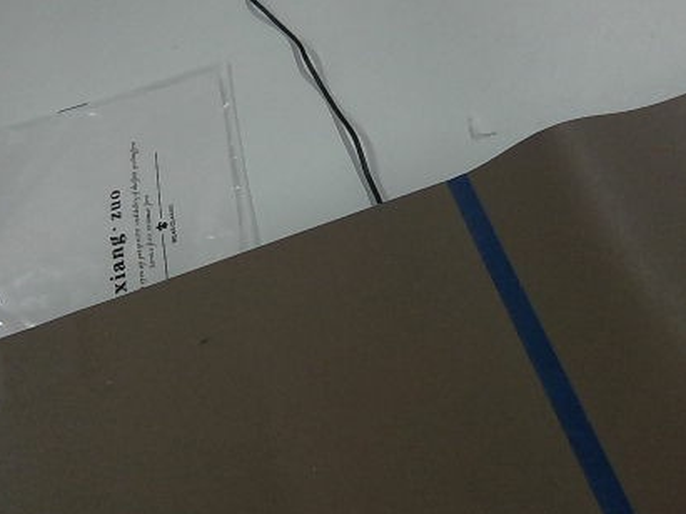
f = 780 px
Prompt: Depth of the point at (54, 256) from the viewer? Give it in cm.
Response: 52.3

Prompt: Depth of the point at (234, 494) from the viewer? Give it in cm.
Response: 31.0

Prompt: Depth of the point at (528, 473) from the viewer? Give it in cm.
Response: 29.1

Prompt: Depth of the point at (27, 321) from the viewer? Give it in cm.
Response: 49.9

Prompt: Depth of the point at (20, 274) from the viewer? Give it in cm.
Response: 52.0

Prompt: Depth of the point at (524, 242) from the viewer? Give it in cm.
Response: 34.0

